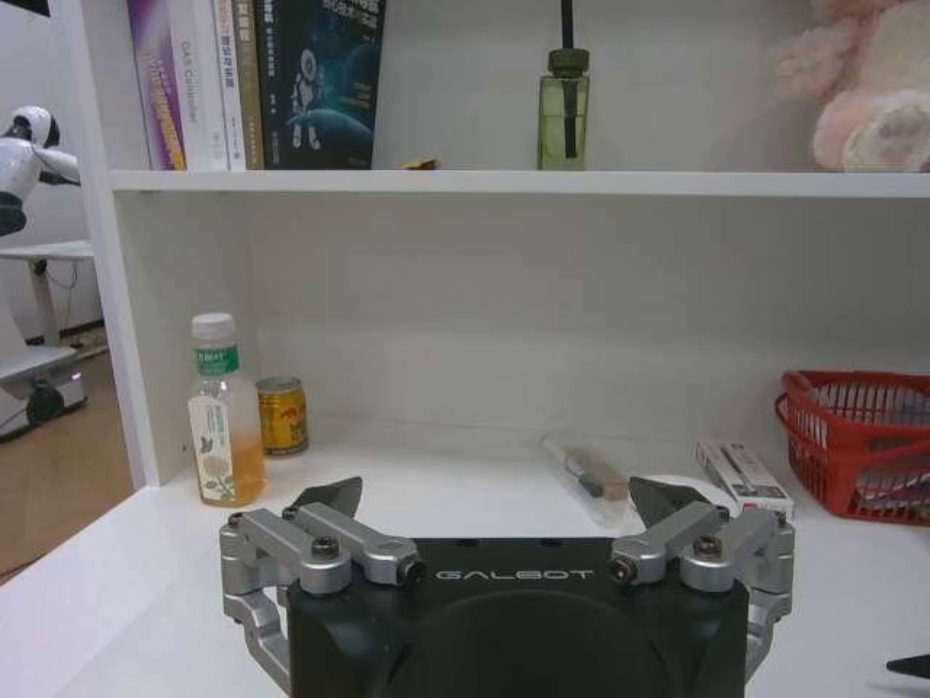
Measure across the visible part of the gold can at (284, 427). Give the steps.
Physical span ~ 9.5 cm
Edges: (280, 379), (287, 454)
Apparent span = sqrt((287 - 280)**2 + (454 - 379)**2) = 75 px
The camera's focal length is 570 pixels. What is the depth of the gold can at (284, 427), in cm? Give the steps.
Distance = focal length * physical span / apparent span = 570 * 9.5 / 75 = 72.2 cm
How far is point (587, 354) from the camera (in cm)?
76.8
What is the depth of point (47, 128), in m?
2.648
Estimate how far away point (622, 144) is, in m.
0.689
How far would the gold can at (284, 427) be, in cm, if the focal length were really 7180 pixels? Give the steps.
Distance = focal length * physical span / apparent span = 7180 * 9.5 / 75 = 909.5 cm
